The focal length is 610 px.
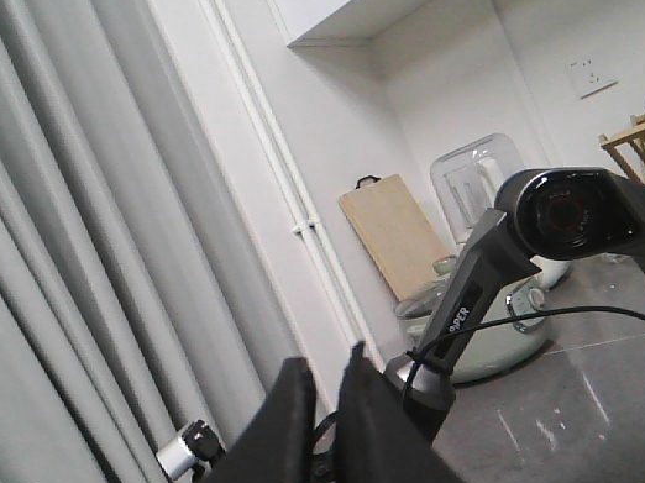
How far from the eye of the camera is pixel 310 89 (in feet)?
4.416

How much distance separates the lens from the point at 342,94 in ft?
4.724

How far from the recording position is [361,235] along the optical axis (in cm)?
129.0

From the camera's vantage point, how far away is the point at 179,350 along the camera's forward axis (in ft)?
2.947

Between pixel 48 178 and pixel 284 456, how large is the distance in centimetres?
84.5

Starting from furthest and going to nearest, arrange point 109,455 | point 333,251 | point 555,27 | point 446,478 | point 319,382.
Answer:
point 555,27 > point 333,251 > point 319,382 > point 109,455 > point 446,478

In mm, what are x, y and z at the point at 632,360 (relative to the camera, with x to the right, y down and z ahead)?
(406, 155, 807)

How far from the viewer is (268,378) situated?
1025 mm

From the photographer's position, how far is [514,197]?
0.423 meters

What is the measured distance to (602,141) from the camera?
1.100m

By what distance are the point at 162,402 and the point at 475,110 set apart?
3.367 ft

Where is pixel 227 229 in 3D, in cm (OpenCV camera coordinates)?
(-16.2, -2.1, 104.6)

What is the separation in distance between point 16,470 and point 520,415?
1.992 ft

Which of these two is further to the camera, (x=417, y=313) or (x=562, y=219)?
(x=417, y=313)

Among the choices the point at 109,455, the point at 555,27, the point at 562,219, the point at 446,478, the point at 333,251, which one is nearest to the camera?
the point at 446,478

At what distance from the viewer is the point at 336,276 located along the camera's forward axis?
3.931ft

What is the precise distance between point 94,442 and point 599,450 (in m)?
0.596

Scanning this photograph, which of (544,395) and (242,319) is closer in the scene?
(544,395)

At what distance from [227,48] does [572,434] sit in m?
0.890

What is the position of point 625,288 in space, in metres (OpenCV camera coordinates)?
(0.535, 0.083, 1.081)

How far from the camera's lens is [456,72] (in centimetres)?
149.4

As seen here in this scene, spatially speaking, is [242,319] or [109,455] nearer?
[109,455]

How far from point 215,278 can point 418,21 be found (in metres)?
0.885
